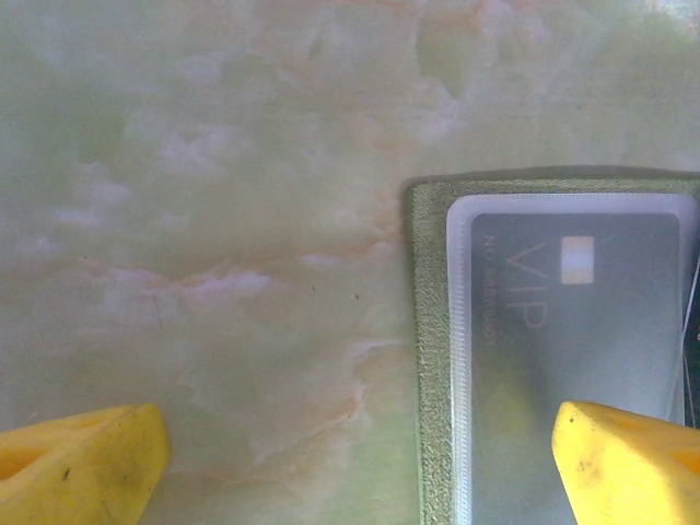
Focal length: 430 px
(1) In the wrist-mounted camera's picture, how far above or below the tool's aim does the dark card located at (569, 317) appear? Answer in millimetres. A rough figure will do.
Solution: up 8 mm
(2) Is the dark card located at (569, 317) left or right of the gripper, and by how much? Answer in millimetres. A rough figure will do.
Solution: right 54 mm
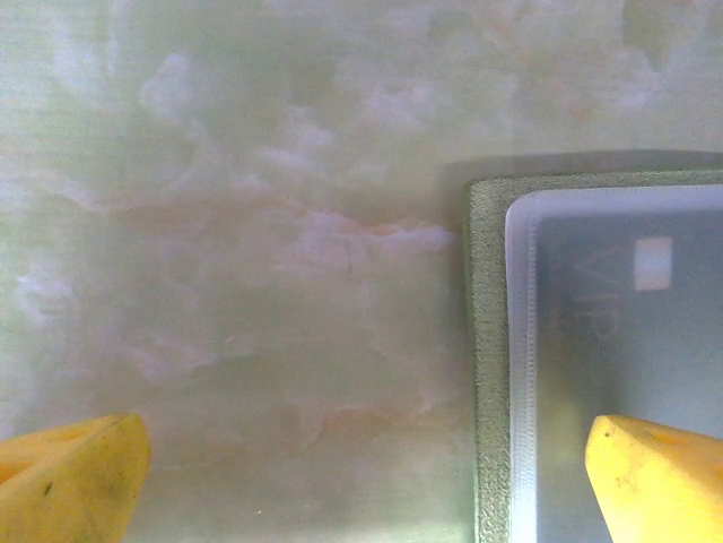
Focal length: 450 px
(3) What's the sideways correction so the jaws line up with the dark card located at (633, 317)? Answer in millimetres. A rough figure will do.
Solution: right 60 mm
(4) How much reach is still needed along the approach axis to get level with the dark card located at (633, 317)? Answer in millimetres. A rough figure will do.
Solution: 15 mm
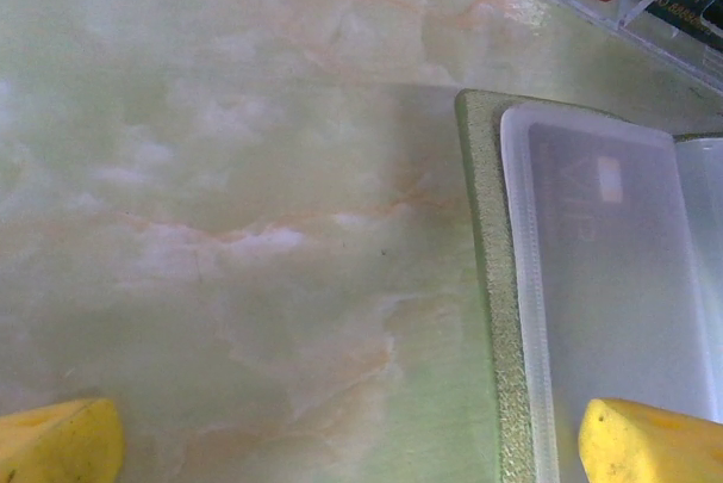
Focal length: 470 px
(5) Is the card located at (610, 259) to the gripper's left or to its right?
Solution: right
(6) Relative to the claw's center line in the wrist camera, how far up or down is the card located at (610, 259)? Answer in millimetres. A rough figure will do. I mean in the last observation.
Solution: up 16 mm
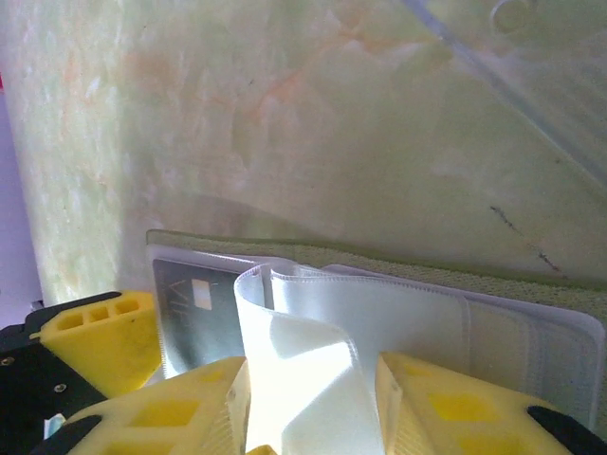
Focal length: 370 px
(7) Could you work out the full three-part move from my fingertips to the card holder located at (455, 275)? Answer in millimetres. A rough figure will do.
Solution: right 34 mm / up 25 mm / forward 6 mm
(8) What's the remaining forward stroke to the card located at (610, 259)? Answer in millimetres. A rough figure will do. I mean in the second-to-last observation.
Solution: 27 mm
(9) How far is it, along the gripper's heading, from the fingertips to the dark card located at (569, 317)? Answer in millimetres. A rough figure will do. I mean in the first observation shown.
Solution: 19 mm
